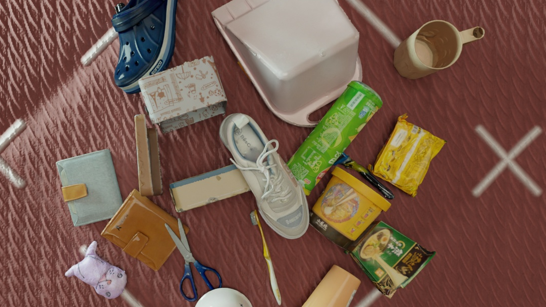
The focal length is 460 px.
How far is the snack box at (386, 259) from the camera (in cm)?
85.2
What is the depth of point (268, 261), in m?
0.885
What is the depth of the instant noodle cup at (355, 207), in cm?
84.6
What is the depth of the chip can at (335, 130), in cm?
84.1
